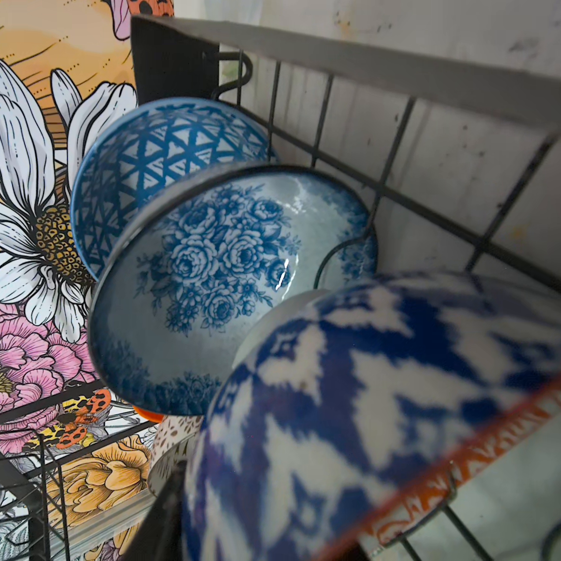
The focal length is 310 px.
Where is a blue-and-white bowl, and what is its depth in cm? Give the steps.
Position in the image: (178, 135)
Endpoints: (71, 224), (236, 109)
Size in pixels = sqrt((236 - 71)^2 + (224 - 109)^2) = 201 px
Real size: about 10.3 cm
Depth = focal length * real size / size in pixels = 310 * 10.3 / 201 = 15.9 cm
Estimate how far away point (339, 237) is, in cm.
13.7
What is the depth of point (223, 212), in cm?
14.2
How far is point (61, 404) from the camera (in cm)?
48.4
